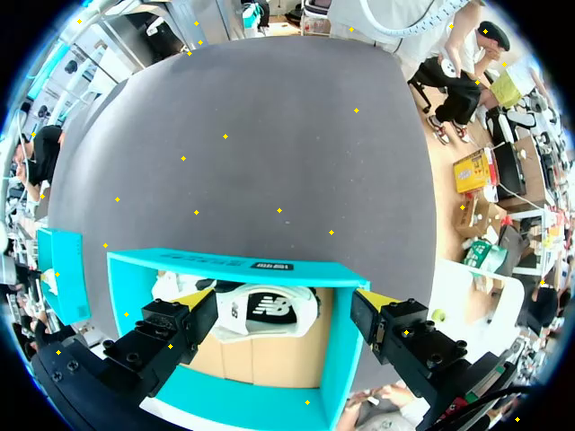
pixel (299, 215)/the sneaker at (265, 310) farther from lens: pixel (299, 215)
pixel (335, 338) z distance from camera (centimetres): 27
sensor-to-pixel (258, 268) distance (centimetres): 23
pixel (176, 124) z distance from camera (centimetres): 36
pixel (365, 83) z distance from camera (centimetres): 35
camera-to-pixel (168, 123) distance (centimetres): 36
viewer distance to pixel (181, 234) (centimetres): 34
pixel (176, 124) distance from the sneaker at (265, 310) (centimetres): 44
